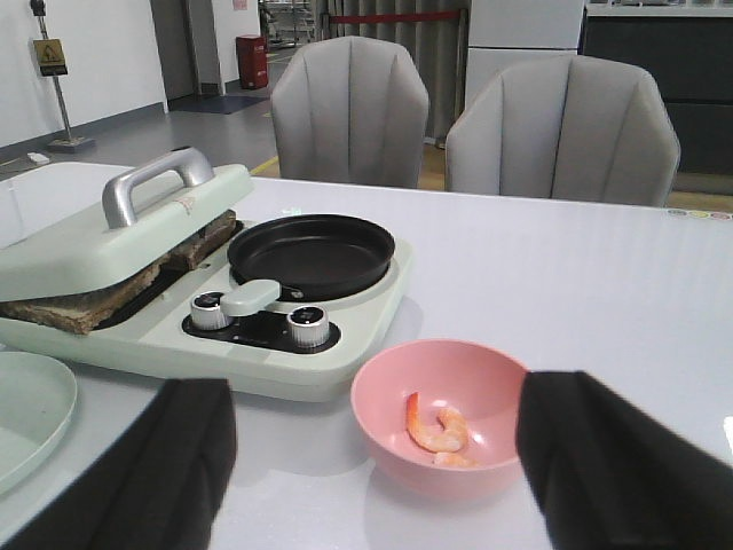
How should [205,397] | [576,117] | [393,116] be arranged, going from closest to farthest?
[205,397] < [576,117] < [393,116]

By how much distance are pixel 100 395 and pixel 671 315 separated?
1.793ft

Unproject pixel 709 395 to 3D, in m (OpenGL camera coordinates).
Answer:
(0.284, -0.110, -0.467)

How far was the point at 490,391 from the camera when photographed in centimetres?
42.1

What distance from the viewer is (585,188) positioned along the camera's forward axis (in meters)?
1.279

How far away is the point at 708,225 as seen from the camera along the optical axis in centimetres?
78.6

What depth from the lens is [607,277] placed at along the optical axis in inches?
25.72

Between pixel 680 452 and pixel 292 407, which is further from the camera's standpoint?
pixel 292 407

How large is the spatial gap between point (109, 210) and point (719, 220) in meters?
0.787

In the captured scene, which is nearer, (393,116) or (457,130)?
(457,130)

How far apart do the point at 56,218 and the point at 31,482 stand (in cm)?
55.9

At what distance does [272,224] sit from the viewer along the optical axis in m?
0.604

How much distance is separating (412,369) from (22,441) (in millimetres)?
293

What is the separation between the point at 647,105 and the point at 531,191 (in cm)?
29.4

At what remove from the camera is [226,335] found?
44.5cm

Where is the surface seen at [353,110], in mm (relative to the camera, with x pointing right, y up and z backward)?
(-33, 489, -1828)

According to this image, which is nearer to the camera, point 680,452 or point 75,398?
point 680,452

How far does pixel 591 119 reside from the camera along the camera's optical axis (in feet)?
4.110

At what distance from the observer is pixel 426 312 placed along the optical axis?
588 mm

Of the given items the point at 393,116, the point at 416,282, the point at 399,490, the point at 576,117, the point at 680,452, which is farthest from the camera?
the point at 393,116

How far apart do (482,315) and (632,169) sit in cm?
78.9

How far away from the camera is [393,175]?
1.833 metres

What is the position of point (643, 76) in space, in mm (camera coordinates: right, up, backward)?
(597, 396, -1215)
